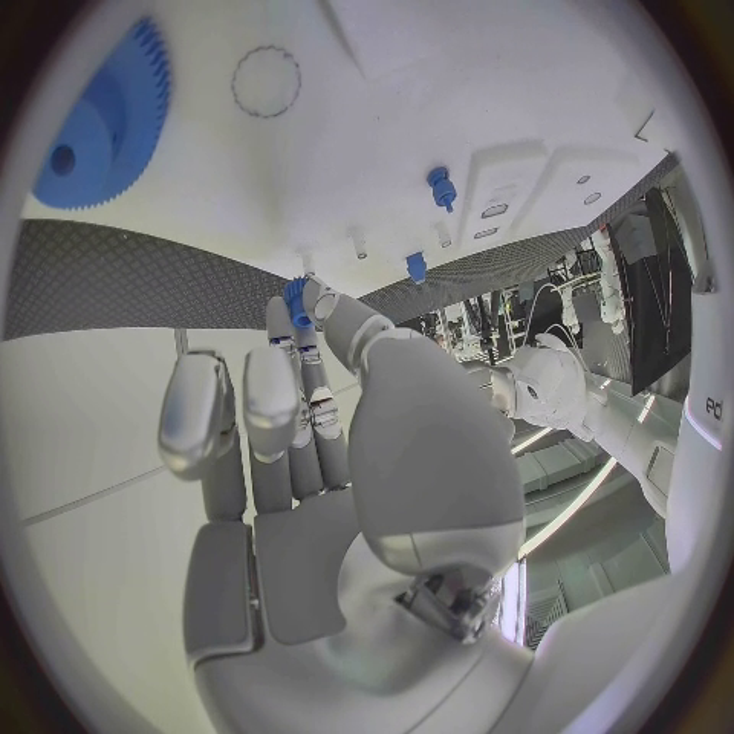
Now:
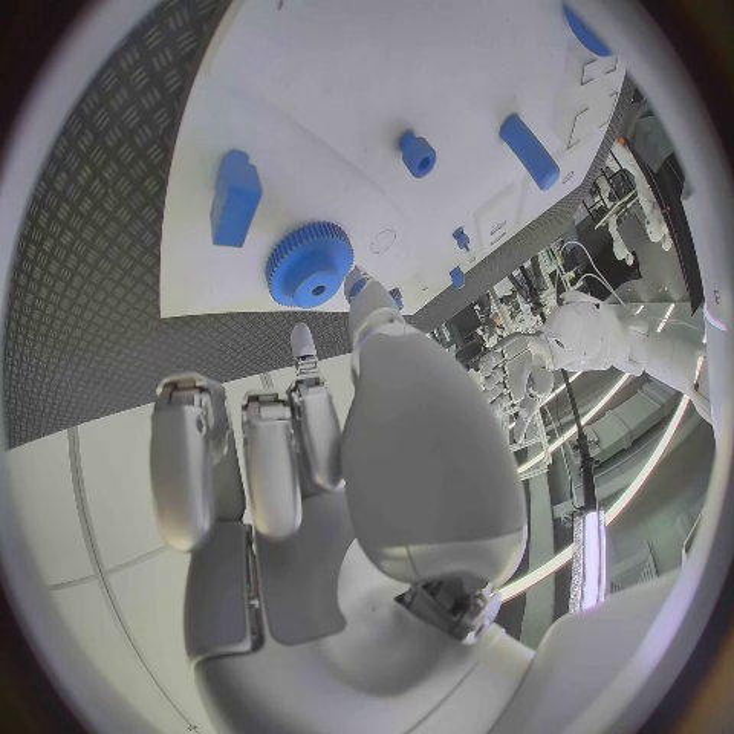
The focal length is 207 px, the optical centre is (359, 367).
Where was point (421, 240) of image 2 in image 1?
[369, 144]
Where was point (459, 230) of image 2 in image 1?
[443, 170]
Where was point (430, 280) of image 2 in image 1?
[376, 254]
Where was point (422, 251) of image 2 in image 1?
[369, 177]
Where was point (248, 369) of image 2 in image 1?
[84, 316]
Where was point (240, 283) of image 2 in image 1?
out of view
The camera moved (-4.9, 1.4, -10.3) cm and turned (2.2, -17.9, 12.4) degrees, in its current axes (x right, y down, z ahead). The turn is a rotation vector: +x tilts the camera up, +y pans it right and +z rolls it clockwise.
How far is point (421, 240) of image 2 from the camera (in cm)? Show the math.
In image 1: (369, 144)
Lens distortion: too large to triangulate
Depth by eye ≈ 18.0 cm
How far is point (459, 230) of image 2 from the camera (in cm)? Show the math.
In image 1: (443, 170)
Lens distortion: too large to triangulate
Depth by eye ≈ 18.6 cm
